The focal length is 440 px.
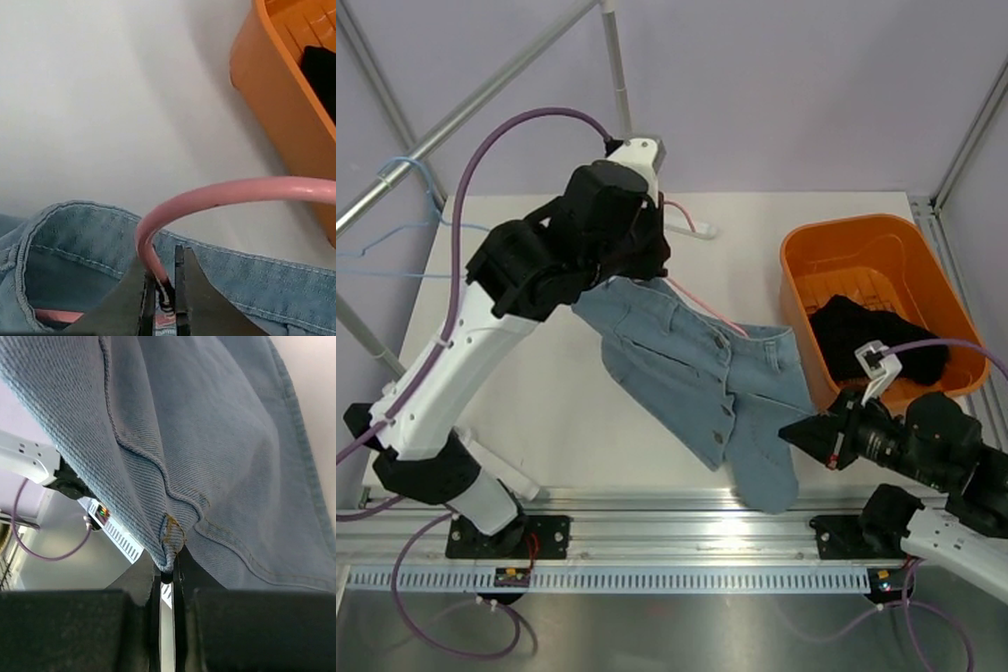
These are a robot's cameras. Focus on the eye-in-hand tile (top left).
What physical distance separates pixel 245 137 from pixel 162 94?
0.397 feet

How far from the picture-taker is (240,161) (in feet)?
1.878

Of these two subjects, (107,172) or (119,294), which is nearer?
(119,294)

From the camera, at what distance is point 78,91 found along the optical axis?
21.92 inches

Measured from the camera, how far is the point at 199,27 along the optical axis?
60.6 cm

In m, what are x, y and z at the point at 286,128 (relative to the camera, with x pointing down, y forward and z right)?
(-0.044, 0.506, 0.135)

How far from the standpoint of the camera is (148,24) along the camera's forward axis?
593 mm

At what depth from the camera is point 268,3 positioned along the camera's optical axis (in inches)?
22.11

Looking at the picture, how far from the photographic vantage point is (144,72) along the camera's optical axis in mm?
577

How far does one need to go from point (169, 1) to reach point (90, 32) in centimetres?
11.6

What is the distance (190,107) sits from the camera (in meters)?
0.578

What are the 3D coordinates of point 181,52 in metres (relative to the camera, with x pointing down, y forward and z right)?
(-0.150, 0.593, 0.017)

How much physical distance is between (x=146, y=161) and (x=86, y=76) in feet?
0.428

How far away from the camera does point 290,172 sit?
56.3cm

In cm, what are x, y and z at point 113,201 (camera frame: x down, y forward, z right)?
(4.1, 53.3, -6.6)

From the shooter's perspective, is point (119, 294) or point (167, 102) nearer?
point (119, 294)

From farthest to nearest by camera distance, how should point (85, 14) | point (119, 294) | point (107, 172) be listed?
point (85, 14) → point (107, 172) → point (119, 294)

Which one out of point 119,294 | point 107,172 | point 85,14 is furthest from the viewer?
point 85,14

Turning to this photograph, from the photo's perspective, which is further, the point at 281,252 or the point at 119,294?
the point at 281,252

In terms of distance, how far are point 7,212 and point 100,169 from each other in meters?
0.118

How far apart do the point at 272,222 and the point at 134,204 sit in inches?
7.04

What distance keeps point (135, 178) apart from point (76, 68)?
6.17 inches

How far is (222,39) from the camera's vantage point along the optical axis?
608mm
